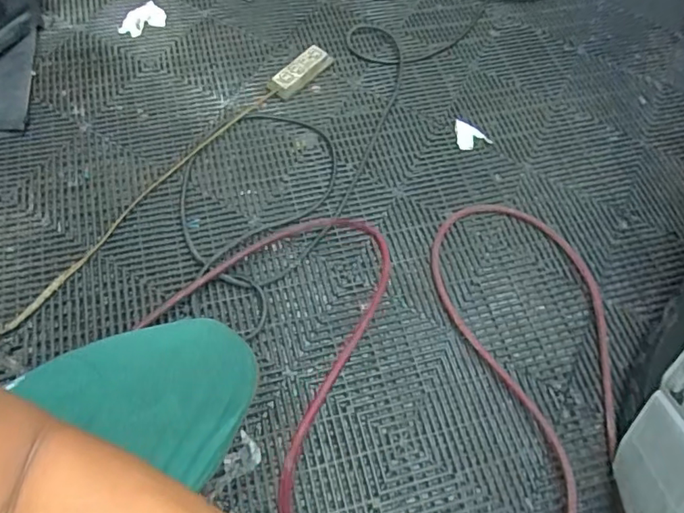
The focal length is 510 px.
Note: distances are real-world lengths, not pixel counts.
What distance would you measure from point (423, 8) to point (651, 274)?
0.753 meters

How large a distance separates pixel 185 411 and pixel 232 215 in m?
0.497

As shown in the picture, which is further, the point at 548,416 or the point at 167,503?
the point at 548,416

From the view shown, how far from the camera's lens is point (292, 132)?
1.014m

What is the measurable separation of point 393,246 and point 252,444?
41.3 cm

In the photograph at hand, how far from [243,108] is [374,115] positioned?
274mm

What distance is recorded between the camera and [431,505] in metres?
0.783

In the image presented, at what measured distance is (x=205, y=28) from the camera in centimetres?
110.2

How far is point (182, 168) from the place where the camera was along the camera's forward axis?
36.85 inches

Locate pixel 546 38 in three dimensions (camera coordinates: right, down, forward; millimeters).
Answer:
(479, -512, 1182)

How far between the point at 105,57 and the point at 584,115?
1048 mm

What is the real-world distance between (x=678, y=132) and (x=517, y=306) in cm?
56.7

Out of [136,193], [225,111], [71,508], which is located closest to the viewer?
[71,508]

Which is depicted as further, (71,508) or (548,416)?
(548,416)

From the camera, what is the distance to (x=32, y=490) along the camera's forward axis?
285mm

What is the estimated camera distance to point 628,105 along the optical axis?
1132 millimetres

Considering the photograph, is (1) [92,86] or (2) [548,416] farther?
(1) [92,86]

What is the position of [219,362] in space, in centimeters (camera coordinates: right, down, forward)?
(-12.6, 10.7, 52.7)

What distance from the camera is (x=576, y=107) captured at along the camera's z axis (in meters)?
1.126

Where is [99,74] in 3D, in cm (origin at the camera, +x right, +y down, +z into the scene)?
(-51.5, -38.7, 102.9)

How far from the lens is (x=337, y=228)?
93.9 cm

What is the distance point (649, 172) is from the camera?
106.3 centimetres

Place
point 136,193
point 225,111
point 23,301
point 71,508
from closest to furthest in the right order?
1. point 71,508
2. point 23,301
3. point 136,193
4. point 225,111
